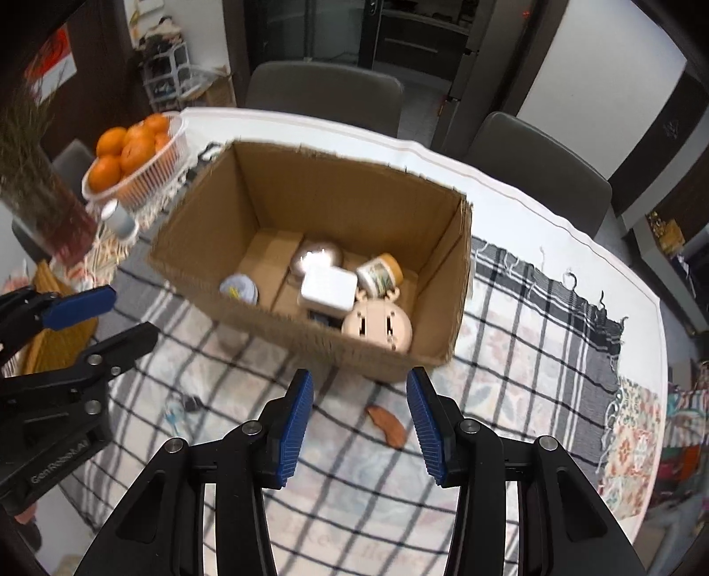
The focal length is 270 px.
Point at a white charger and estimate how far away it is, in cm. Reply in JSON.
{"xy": [328, 289], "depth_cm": 26.6}
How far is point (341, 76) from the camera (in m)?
0.408
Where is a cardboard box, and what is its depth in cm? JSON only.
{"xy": [247, 212], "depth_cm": 29.5}
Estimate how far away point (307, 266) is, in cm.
29.8
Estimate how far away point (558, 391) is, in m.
0.298
